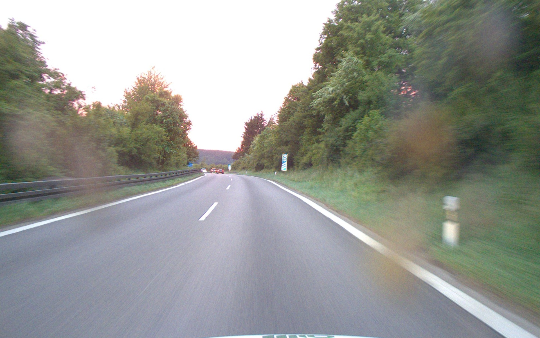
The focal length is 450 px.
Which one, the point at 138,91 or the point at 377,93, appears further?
the point at 138,91

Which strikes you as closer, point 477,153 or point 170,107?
point 477,153

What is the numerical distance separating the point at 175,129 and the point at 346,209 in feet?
137

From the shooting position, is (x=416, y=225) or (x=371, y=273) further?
(x=416, y=225)

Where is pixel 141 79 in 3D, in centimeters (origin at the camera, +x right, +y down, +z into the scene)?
(-2184, -1353, 7482)

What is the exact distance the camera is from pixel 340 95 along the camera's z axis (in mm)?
37708

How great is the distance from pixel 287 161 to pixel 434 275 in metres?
55.3

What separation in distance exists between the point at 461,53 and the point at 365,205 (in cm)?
696

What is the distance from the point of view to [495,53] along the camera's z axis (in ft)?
65.2

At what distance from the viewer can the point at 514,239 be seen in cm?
724

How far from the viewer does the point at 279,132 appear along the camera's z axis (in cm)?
7584

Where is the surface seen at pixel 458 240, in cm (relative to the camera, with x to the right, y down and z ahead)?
(359, 138, 886)

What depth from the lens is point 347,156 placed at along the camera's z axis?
114 feet

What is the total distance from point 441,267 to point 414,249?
5.07 ft

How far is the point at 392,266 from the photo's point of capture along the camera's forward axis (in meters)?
7.09

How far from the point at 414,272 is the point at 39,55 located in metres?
31.6

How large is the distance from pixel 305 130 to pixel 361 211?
4699 centimetres

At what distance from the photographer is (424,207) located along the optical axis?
34.8 ft

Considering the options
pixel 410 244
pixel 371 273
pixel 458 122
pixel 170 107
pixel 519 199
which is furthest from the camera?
pixel 170 107

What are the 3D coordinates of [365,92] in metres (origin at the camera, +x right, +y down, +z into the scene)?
(7.15, -5.54, 35.71)

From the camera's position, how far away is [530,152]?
1170 cm

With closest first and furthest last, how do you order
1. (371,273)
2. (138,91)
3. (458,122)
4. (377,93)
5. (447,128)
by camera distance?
1. (371,273)
2. (447,128)
3. (458,122)
4. (377,93)
5. (138,91)

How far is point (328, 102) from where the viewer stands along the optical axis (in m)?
38.8
